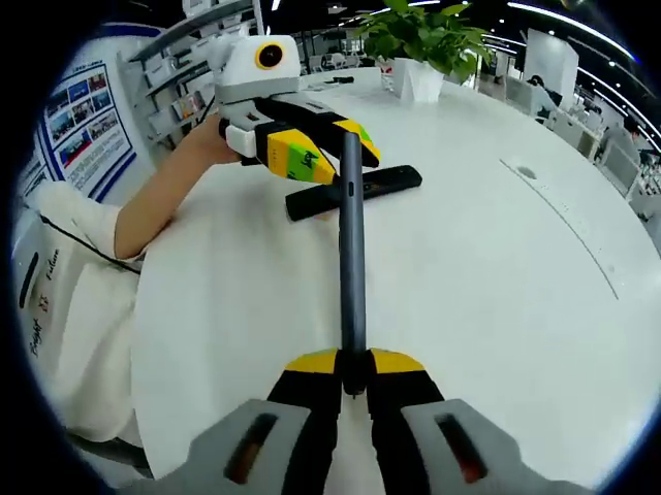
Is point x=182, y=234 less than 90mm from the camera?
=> No
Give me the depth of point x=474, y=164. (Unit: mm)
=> About 265mm
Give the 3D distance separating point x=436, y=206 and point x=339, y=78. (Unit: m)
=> About 0.894m
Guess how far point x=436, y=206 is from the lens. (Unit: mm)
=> About 213mm
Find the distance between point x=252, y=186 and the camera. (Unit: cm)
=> About 26.7cm
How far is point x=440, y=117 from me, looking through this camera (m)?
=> About 0.396m
